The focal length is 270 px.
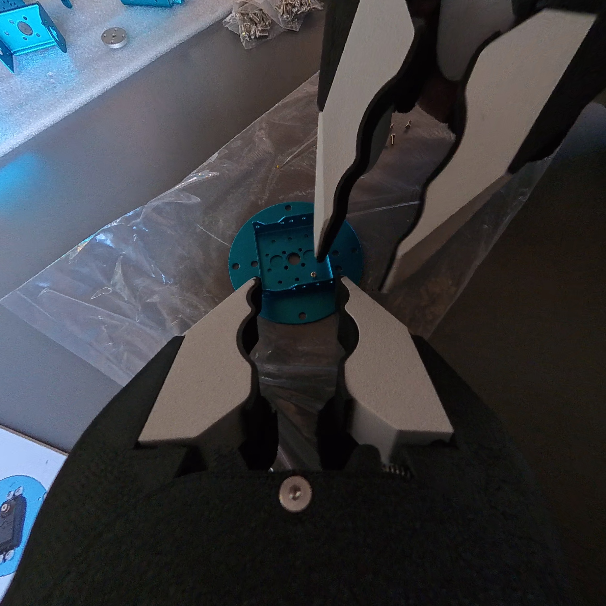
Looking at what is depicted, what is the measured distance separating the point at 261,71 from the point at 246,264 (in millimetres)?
166

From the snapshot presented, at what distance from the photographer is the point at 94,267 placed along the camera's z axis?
0.476 ft

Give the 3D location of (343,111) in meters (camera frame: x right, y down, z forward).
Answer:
(0.016, -0.077, 0.110)

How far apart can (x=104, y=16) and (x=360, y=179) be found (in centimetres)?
26.6

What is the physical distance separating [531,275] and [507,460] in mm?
142

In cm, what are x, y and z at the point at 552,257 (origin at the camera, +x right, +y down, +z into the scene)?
(14.7, -2.7, 16.1)

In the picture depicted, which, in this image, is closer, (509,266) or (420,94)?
(420,94)

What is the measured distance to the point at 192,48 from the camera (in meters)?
0.223

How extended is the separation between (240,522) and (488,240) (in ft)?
0.613

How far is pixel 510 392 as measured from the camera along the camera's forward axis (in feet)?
0.458

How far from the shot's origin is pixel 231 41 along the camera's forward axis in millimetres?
225

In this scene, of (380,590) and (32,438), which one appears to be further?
(32,438)

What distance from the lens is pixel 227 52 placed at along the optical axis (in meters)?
0.220

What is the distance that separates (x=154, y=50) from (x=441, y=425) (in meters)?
0.316

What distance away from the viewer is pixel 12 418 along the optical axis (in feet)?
0.463

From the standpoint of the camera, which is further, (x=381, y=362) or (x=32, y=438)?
(x=32, y=438)

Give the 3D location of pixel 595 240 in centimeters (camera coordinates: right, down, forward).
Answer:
(17.5, -3.7, 16.4)

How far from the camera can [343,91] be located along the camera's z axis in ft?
0.354

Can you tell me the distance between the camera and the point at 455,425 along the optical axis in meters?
0.066

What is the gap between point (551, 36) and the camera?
80 millimetres

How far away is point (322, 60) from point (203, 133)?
12.2 cm

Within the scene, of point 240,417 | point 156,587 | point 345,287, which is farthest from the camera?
point 345,287

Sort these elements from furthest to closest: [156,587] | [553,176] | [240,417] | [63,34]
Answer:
[63,34]
[553,176]
[240,417]
[156,587]
